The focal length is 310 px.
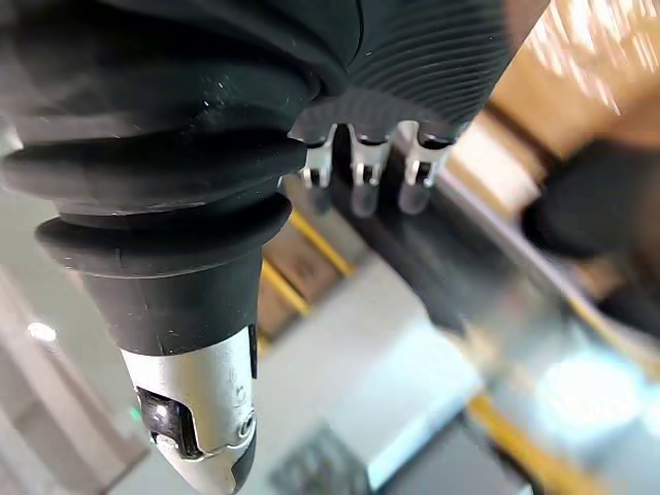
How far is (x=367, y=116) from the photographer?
0.335 feet

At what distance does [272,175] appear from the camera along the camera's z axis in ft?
0.210

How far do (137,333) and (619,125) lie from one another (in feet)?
1.004

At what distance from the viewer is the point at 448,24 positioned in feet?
0.231

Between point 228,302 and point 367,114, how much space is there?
0.241 ft

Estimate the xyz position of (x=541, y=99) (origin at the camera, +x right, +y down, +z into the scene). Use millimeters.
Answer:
(167, -123, 239)

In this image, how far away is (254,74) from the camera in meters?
0.054

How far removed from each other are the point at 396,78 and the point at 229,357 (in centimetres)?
8.5

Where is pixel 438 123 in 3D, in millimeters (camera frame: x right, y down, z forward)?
(40, -47, 108)

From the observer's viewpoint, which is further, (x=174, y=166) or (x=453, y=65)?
(x=453, y=65)

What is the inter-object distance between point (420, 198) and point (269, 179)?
0.134m

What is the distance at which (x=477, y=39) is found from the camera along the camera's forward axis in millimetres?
76

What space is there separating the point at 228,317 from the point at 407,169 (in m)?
0.130

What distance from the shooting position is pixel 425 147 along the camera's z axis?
147mm

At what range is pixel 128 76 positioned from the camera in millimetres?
43

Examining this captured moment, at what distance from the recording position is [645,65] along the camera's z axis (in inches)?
7.38

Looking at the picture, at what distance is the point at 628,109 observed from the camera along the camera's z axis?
20.6 cm

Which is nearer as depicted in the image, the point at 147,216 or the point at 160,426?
the point at 147,216

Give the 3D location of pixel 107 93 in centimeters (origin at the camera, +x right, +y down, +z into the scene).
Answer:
(-3.0, -2.3, 4.3)

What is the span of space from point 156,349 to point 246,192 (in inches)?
1.65
